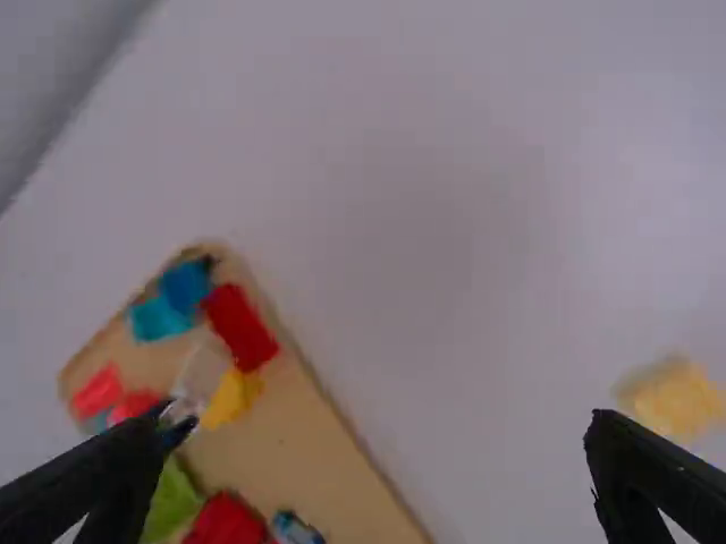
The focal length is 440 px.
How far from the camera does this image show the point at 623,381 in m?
0.265

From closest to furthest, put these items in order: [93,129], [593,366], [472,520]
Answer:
[593,366] → [472,520] → [93,129]

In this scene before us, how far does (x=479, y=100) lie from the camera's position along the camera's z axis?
0.267m

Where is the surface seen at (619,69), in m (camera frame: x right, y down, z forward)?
(0.133, -0.112, 0.236)

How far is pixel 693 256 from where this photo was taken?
0.785 feet

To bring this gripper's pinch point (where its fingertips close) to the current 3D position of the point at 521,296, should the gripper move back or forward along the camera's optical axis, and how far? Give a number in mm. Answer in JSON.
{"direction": "forward", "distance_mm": 184}

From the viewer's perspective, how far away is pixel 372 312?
32.1 cm

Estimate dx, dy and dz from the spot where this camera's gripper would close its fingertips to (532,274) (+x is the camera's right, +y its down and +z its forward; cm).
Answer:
(9.8, -3.5, 17.8)

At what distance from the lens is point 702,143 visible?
22.8 cm

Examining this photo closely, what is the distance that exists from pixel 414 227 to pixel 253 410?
8.40 inches

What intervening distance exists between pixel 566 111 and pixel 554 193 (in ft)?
0.151

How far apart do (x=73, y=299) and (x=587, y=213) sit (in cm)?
47.7

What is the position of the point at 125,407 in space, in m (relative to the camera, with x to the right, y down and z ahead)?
(-0.236, 0.125, 0.419)

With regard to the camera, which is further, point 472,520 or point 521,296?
point 472,520

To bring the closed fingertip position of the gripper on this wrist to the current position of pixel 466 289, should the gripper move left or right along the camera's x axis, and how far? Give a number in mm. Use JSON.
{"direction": "right", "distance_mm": 61}

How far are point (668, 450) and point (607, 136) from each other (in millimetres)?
218

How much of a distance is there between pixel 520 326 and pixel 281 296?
0.585 ft

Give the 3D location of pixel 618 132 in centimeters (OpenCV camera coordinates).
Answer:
(13.5, -8.0, 24.2)

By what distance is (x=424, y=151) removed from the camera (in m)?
0.285

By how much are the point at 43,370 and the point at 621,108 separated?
599mm

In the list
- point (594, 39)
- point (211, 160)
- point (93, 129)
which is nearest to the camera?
point (594, 39)

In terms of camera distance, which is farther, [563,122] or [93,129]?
[93,129]

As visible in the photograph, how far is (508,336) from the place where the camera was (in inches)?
11.27

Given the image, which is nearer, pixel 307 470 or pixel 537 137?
pixel 537 137

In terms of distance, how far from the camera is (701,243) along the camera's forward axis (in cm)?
23.7

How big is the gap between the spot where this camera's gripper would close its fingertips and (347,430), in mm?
267

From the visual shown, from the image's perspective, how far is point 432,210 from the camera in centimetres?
29.0
